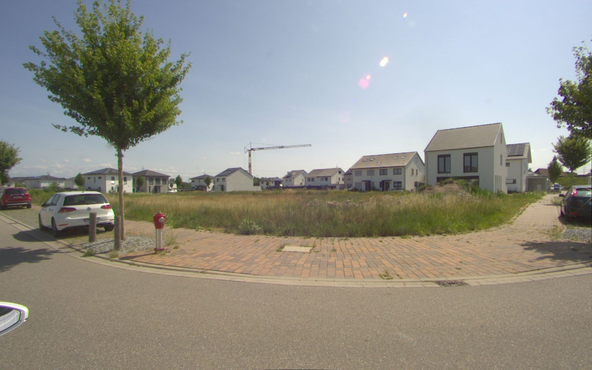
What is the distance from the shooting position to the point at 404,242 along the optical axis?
327 inches

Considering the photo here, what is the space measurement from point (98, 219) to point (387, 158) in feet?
235

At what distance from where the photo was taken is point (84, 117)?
789 cm

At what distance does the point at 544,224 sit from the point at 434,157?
30.5 meters

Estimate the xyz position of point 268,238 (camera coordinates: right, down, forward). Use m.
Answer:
(-0.82, 1.37, 9.03)

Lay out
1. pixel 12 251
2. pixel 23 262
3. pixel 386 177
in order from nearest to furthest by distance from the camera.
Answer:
pixel 23 262
pixel 12 251
pixel 386 177

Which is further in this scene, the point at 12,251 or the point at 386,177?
the point at 386,177

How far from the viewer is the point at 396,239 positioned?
28.5 feet

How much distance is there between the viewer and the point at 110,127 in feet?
25.3

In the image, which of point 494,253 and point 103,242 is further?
point 103,242

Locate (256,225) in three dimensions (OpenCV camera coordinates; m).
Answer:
(-1.37, 1.15, 10.52)

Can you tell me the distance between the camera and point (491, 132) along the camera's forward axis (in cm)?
3928

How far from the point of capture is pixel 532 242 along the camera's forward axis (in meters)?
8.30

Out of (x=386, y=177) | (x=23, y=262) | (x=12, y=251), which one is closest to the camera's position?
(x=23, y=262)

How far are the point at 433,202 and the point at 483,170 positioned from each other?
2823cm

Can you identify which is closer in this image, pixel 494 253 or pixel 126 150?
pixel 494 253

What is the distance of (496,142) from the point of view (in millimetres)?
37381

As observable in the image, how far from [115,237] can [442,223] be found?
1053 cm

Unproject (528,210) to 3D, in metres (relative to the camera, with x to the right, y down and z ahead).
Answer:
(13.53, 1.13, 17.65)

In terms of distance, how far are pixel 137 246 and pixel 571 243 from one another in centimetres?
1156

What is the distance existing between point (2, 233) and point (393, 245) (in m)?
13.6

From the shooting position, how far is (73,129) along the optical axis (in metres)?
8.19

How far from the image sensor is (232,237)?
937 centimetres
